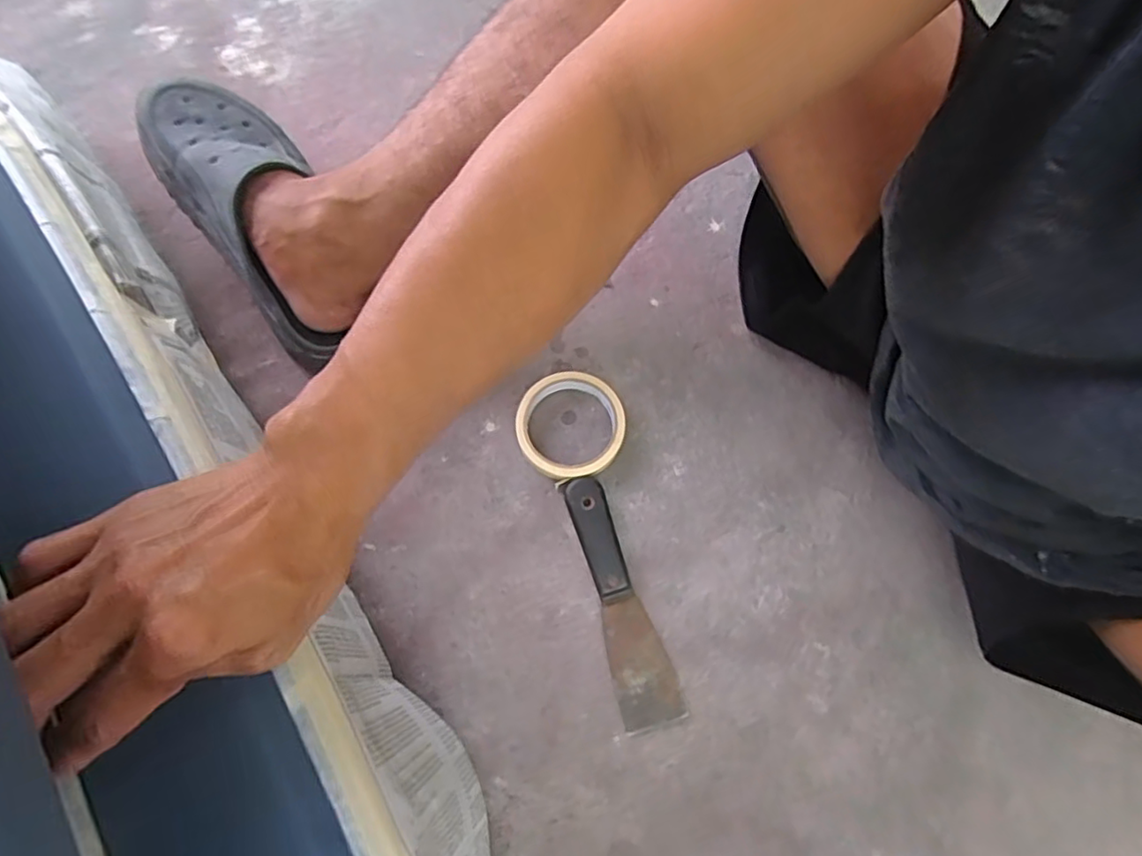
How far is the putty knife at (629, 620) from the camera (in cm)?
48.6
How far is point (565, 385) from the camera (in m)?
0.522
